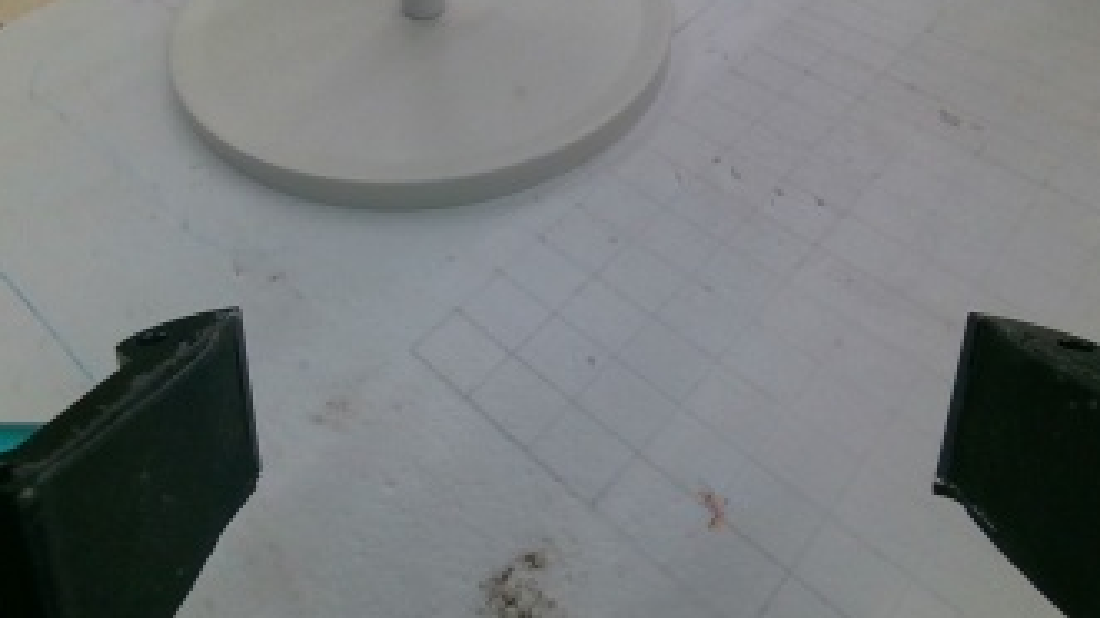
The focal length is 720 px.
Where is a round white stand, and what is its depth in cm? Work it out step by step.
Pixel: (380, 107)
Opposite edges: (174, 54), (666, 54)
Size in pixels = 666 - 174 = 492 px
True size ≈ 20.1 cm
Depth = focal length · true size / size in pixels = 720 · 20.1 / 492 = 29.4 cm
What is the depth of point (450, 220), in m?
0.254
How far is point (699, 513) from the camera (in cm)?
19.3
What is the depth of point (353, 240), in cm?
25.0
